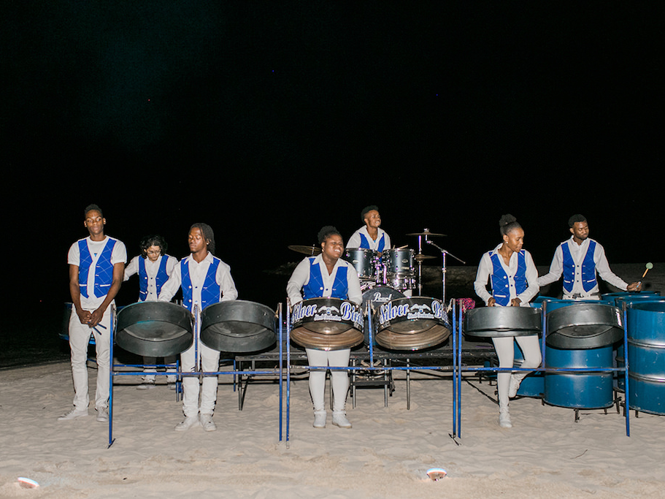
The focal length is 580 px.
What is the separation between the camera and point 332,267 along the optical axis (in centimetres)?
347

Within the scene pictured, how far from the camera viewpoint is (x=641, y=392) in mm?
3457

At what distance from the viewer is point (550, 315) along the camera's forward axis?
3219mm

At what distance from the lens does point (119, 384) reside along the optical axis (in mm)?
4330

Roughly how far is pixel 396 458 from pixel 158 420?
61.3 inches

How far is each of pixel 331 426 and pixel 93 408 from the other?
5.25 ft

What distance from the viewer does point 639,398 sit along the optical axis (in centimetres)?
347

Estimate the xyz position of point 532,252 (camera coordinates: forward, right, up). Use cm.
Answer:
(2081, 729, -11)

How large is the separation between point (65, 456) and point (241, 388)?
4.41 feet

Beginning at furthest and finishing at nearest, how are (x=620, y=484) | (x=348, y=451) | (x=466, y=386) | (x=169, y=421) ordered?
(x=466, y=386) > (x=169, y=421) > (x=348, y=451) > (x=620, y=484)

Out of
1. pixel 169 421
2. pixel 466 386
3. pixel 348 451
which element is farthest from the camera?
pixel 466 386

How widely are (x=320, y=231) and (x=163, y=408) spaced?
160 cm

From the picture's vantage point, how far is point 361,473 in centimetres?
274

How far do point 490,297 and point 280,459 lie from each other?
60.7 inches

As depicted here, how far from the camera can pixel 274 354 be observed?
3.85 meters

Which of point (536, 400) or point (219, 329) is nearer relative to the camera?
point (219, 329)

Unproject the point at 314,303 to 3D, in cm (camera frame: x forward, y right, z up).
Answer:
(292, -9, -27)

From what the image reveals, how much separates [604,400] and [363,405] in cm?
156

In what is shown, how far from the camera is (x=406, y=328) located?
3.29m

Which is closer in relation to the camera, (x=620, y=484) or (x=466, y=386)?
(x=620, y=484)

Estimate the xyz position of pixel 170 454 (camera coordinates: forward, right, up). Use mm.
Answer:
(3000, -835, -1059)

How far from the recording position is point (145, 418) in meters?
3.64

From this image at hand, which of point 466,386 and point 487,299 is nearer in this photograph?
point 487,299
